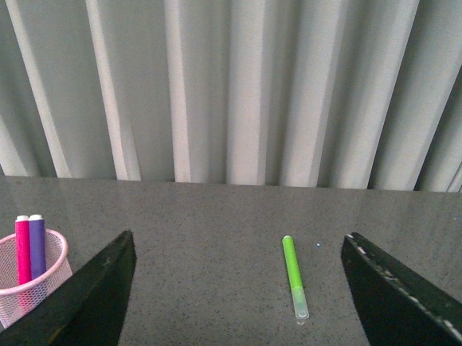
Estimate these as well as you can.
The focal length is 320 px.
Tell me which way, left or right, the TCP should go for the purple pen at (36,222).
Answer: Should be left.
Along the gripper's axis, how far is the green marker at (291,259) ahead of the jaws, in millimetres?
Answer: 243 millimetres.
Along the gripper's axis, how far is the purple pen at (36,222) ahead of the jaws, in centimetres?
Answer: Around 19.3 centimetres forward.
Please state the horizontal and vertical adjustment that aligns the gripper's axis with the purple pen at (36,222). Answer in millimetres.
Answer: Go 196 millimetres left and 152 millimetres down.
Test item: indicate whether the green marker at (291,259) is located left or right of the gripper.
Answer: Right for the green marker at (291,259).
